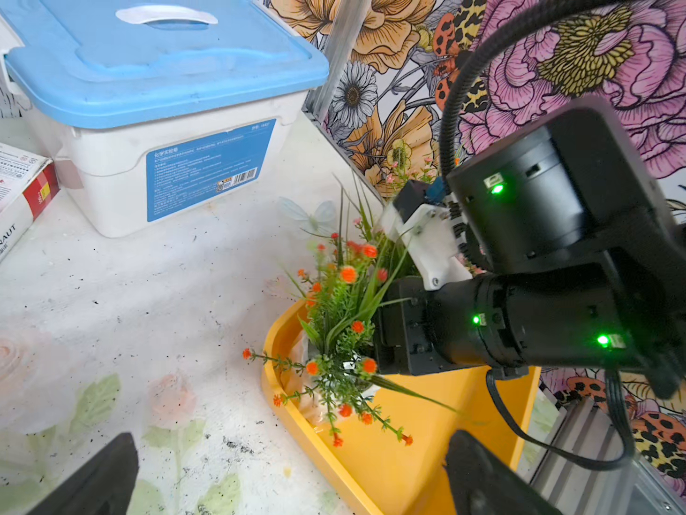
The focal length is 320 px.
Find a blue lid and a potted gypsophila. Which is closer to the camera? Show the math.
Blue lid: at (114, 63), depth ≈ 25.9 cm
Potted gypsophila: at (358, 268), depth ≈ 22.0 cm
Comparison: 22.0 < 25.9
Answer: potted gypsophila
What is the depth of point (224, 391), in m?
0.323
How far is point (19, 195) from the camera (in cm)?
32.1
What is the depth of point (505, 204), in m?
0.146
